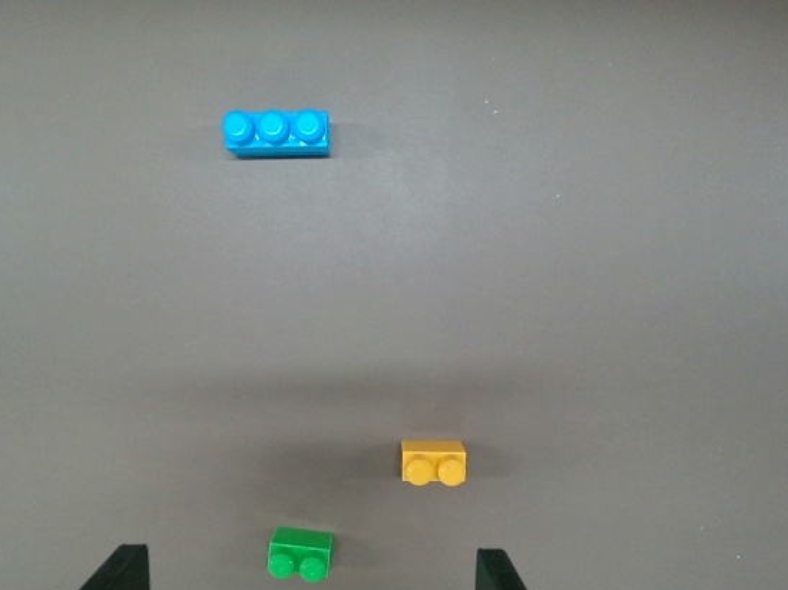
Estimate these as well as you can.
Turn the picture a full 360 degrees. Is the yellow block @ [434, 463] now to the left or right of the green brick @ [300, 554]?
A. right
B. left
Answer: A. right
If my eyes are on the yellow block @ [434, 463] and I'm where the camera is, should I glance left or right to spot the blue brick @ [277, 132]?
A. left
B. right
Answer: A. left
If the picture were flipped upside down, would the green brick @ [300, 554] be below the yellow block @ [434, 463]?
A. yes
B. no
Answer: B. no
